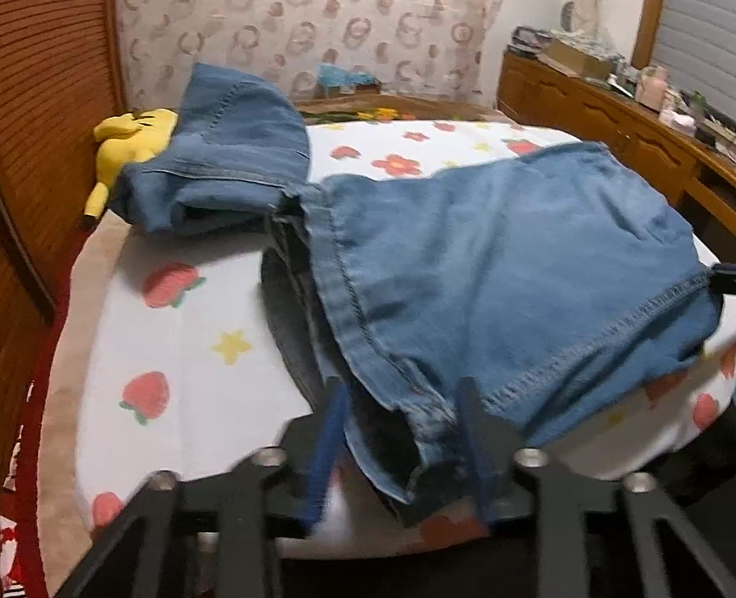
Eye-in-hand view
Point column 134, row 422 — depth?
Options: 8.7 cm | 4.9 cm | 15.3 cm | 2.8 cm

15.3 cm

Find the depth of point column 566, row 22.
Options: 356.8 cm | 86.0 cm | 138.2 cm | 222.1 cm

138.2 cm

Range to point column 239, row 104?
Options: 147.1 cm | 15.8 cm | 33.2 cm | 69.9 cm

33.2 cm

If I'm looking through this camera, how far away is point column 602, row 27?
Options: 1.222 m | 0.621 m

1.222 m

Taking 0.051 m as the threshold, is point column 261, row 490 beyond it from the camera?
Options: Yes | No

Yes

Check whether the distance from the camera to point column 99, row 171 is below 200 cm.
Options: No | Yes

Yes

